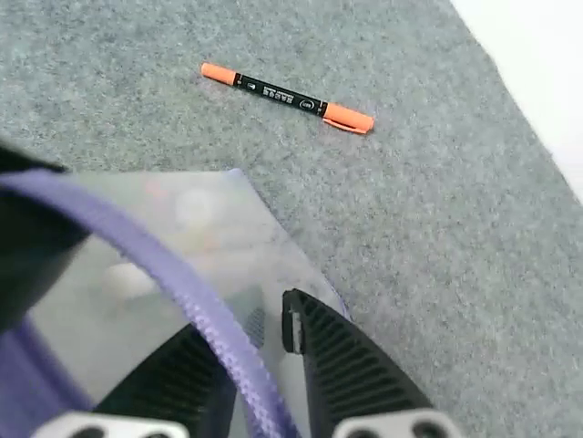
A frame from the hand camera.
<question>How far away from the viewer does the marker at 287,96 sit in centimetres? Format: JSON</question>
<answer>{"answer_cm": 32.0}</answer>
<question>what depth is the spot at pixel 562,350 at
In centimetres, please. Format: JSON</question>
<answer>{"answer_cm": 32.3}</answer>
<question>Report the depth value at the spot at pixel 449,286. In centimetres, please. Format: JSON</question>
<answer>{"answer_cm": 31.5}</answer>
<question>At what distance from the camera does the spot at pixel 46,27 appear in centimetres? Format: JSON</question>
<answer>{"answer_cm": 29.4}</answer>
<question>What's the straight distance from the marker at 287,96 over to the spot at pixel 558,308 in centimetres? Format: JSON</question>
<answer>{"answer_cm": 27.8}</answer>
<question>How far off is the spot at pixel 562,375 from whoever took this picture in centimetres? Format: JSON</question>
<answer>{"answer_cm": 31.6}</answer>
<question>how far away is the spot at pixel 556,40 from the camera in this shot
In centimetres, please. Format: JSON</question>
<answer>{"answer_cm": 35.7}</answer>
